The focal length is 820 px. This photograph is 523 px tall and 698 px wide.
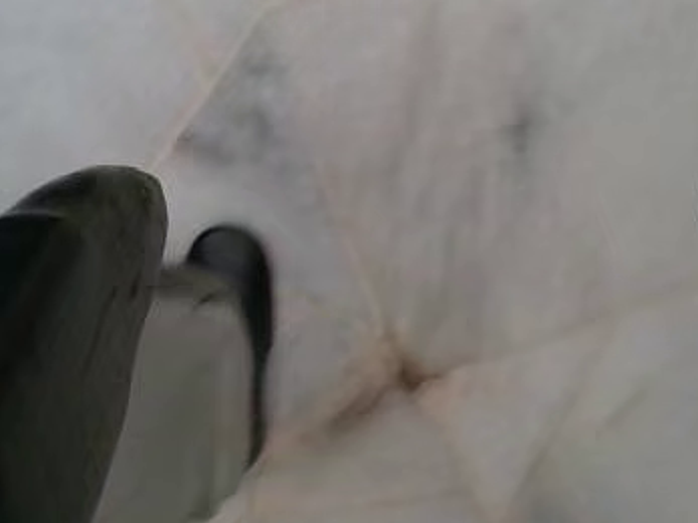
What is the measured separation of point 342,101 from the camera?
2.003ft

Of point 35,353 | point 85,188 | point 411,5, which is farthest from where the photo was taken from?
point 411,5

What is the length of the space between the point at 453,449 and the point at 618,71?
1.056 feet

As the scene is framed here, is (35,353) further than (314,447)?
No

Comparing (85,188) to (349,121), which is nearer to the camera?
(85,188)

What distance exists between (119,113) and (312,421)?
0.28 meters

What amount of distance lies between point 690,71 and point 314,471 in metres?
0.43

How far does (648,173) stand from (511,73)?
0.13 m

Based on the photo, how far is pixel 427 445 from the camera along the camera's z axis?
0.65m

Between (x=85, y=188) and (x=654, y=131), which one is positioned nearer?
(x=85, y=188)

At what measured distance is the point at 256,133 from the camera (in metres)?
0.61

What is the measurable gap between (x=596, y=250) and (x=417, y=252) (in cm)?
14.0

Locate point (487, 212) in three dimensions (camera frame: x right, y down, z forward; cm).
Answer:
(10.7, -3.9, 62.7)

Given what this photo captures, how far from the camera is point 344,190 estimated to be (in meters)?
0.62

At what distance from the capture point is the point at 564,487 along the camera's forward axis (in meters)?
0.66

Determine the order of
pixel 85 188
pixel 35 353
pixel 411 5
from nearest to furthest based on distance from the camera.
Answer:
pixel 35 353, pixel 85 188, pixel 411 5

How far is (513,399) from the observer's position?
2.130 feet

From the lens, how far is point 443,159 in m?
0.62

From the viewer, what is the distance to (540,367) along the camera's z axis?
64.6 centimetres

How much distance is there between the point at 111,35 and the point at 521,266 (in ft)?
1.18

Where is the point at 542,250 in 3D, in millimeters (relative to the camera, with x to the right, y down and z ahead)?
(150, -10, 632)

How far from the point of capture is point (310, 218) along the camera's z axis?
0.62 m

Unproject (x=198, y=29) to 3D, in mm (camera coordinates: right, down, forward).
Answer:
(-114, -176, 599)
